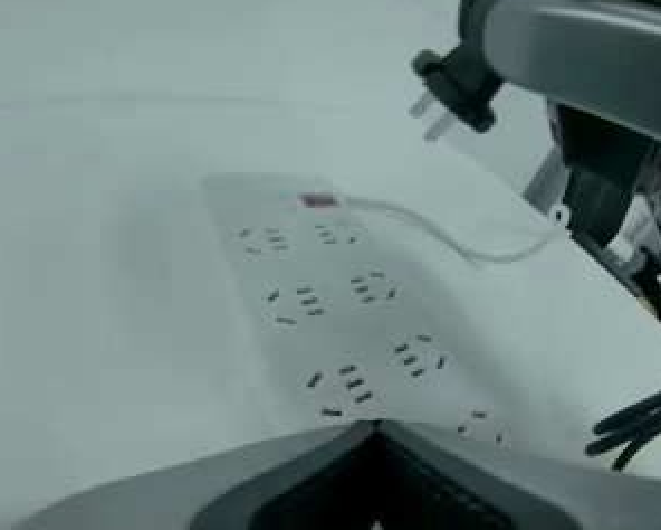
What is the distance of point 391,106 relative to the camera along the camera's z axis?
489mm

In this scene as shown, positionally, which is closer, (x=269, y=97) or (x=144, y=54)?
(x=144, y=54)

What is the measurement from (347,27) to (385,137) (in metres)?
0.146

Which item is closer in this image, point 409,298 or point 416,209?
point 409,298

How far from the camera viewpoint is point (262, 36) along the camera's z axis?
328 mm

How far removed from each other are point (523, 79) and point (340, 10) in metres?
0.371

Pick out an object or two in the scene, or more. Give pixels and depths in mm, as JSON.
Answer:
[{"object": "plug", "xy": [443, 95], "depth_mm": 94}, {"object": "strip", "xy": [342, 303], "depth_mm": 157}]

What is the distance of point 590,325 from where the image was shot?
0.246 metres

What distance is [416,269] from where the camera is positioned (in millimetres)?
229

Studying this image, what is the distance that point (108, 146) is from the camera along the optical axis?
0.776 feet

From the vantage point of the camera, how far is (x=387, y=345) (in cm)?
14.6

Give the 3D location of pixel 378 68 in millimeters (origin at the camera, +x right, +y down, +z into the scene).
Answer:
(61, -276, 426)

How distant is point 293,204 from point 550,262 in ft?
0.897

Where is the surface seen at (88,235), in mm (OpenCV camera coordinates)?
(-138, -16, 175)

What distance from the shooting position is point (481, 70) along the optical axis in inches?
3.33

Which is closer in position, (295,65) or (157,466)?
(157,466)

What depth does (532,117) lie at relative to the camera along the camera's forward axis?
713mm

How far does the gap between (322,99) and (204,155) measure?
0.226 meters
